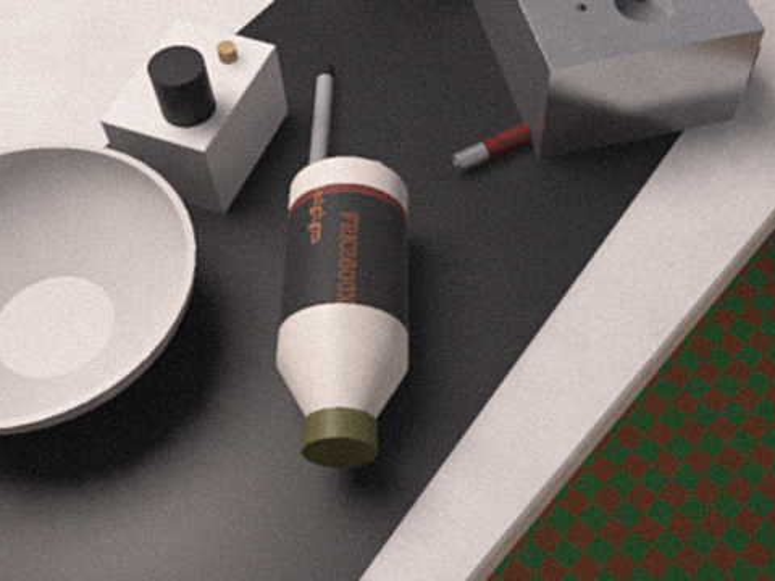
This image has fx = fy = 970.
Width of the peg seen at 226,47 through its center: 10mm
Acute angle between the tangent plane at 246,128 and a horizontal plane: 90°
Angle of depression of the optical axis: 56°
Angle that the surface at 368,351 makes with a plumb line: 48°
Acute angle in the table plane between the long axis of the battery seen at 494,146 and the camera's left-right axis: 29°
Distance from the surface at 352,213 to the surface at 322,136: 102mm
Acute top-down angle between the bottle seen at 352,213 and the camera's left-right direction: 90°
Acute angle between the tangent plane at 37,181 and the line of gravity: 36°
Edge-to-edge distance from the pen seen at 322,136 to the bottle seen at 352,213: 14mm
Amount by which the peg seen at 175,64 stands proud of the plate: 28mm
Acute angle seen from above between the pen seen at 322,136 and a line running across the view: 88°
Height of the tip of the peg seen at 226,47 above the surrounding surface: 7mm
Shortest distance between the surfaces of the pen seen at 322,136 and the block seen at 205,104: 15mm
